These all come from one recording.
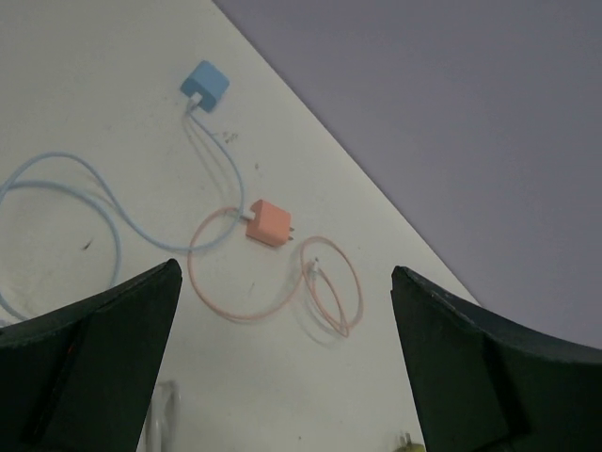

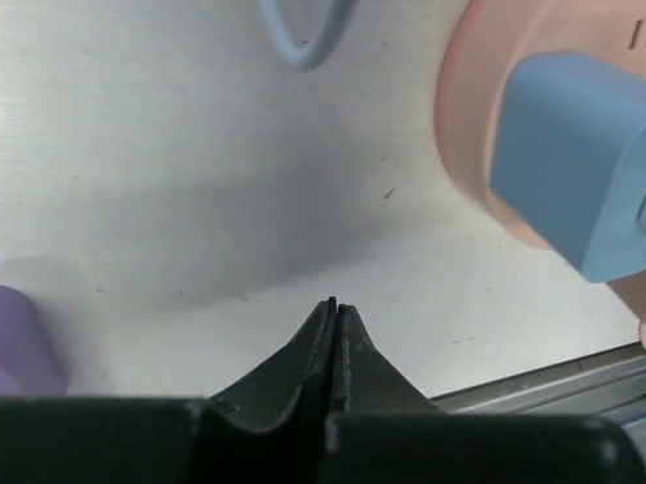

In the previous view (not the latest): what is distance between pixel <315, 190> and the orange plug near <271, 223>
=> approximately 0.135 meters
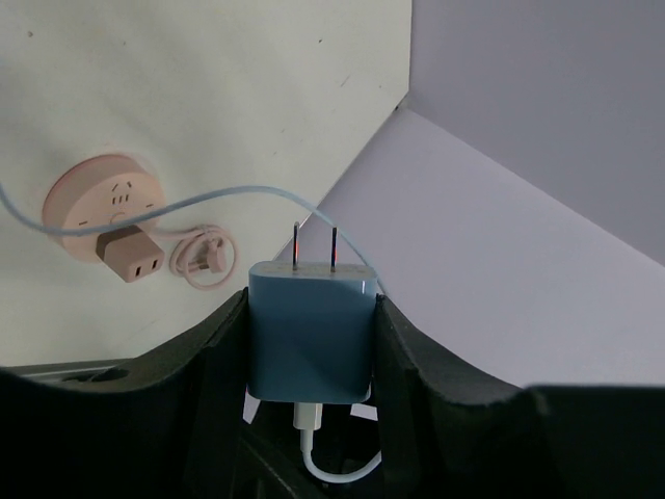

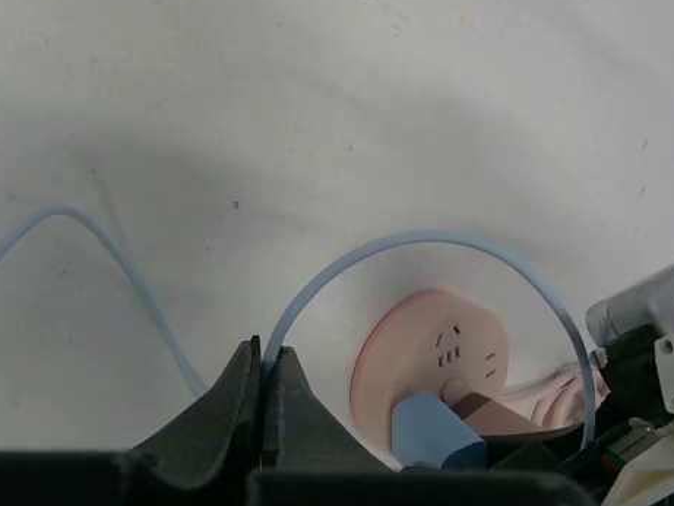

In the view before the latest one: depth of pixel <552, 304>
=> approximately 0.795 meters
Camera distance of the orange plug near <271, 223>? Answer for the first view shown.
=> approximately 0.416 meters
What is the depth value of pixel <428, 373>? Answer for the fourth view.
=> approximately 0.306 meters
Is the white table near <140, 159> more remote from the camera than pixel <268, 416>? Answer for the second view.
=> yes
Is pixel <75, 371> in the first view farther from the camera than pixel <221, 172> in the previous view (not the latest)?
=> no
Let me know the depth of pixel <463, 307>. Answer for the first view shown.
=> approximately 0.099 meters
